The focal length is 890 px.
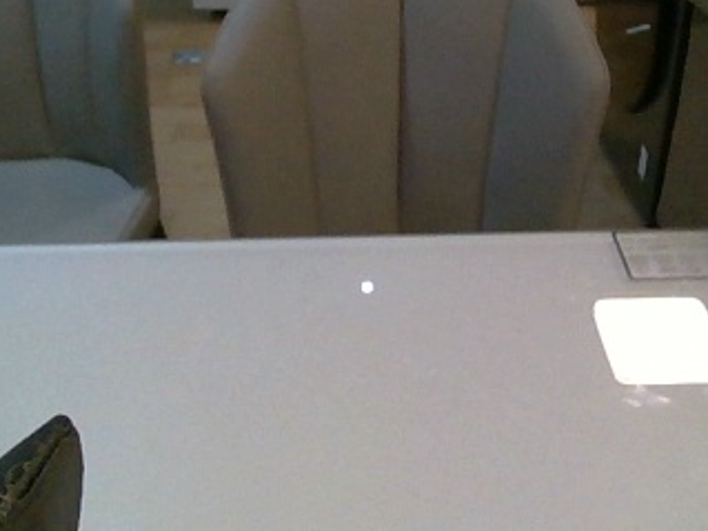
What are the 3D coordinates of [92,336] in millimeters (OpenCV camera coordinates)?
(-206, 56, 702)

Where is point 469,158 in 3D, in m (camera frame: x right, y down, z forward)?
(0.145, -0.133, 1.102)

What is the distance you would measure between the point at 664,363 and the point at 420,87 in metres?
0.524

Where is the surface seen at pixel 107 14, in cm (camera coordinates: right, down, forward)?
(-36.7, -37.5, 132.0)

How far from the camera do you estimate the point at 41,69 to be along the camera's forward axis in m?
1.441

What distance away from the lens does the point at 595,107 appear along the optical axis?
3.244 feet

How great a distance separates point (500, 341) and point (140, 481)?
0.288 metres

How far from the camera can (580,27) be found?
99.3cm

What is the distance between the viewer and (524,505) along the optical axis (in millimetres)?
552

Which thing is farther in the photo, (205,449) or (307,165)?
(307,165)

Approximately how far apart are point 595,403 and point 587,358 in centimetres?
5.0

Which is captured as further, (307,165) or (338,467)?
(307,165)

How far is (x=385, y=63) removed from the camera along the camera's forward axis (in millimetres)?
1058

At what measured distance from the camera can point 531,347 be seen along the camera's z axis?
681 millimetres

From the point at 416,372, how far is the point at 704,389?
0.692 feet

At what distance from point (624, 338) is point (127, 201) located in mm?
1005

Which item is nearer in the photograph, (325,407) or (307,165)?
(325,407)

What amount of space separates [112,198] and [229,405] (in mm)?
939

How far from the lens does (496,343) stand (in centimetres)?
68.7

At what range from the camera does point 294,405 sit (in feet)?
2.080

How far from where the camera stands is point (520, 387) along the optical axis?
645 millimetres
